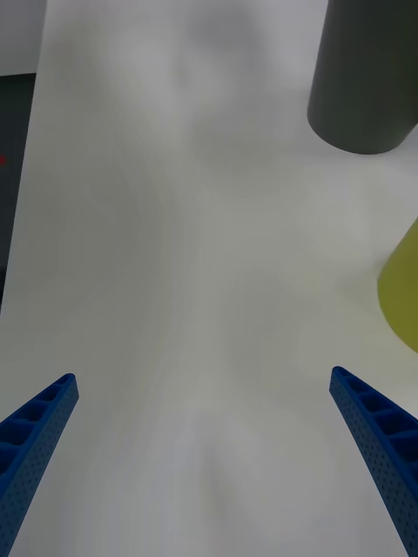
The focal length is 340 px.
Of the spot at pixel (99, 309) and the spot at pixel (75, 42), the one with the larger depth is the spot at pixel (75, 42).
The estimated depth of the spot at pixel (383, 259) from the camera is 422 mm.
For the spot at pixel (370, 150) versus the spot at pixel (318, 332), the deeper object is the spot at pixel (370, 150).
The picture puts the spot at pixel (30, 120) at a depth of 522 mm.
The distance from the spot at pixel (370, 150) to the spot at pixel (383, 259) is 182 mm.
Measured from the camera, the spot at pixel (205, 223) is 441 mm away.
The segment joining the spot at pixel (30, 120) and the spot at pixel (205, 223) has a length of 331 mm.
